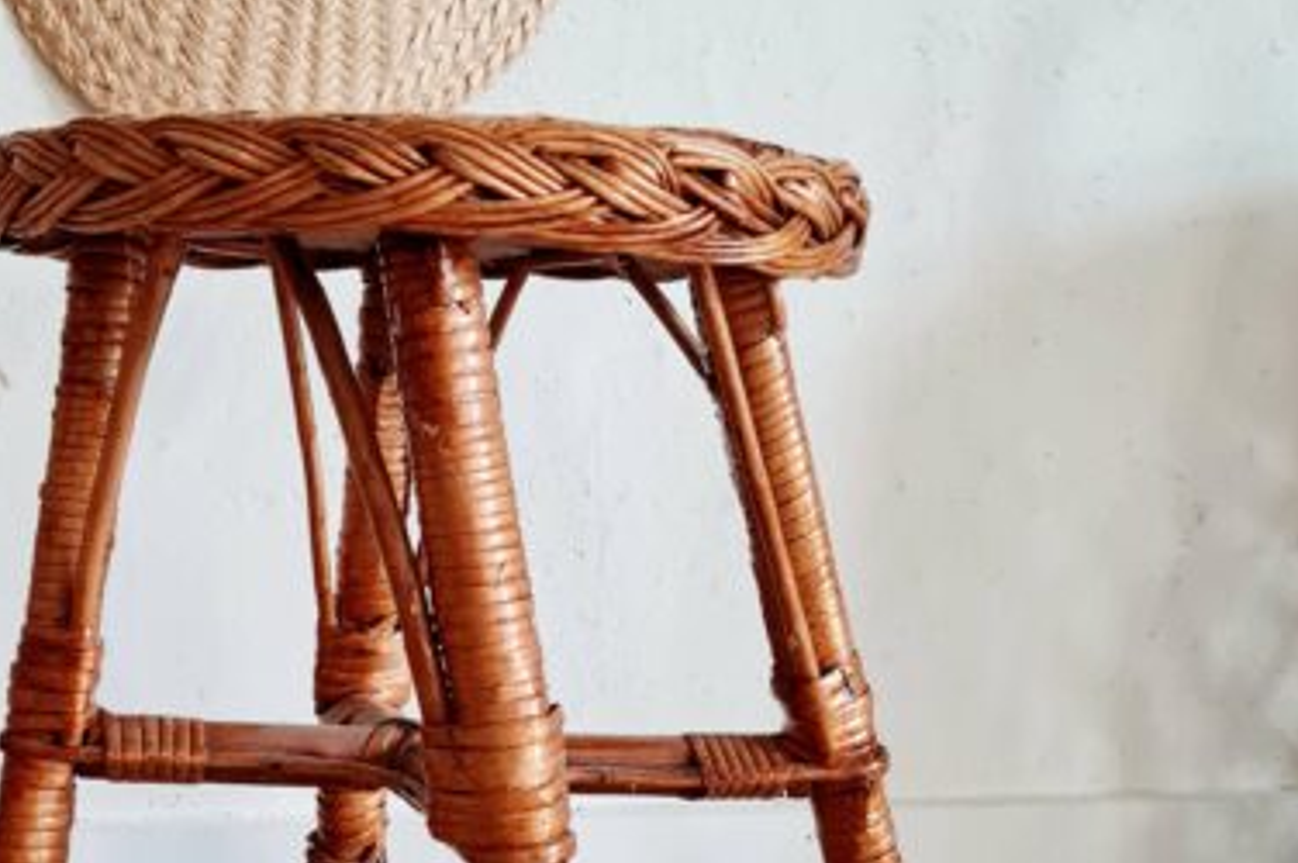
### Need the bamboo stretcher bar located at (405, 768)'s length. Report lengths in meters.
About 0.324 m.

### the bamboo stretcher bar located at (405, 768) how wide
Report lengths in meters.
About 0.028 m.

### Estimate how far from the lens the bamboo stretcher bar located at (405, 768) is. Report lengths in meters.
About 1.025 m.

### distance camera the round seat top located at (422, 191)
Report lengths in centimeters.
About 89.2 cm.

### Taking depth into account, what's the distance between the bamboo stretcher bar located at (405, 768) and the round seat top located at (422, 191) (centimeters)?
About 22.8 cm.

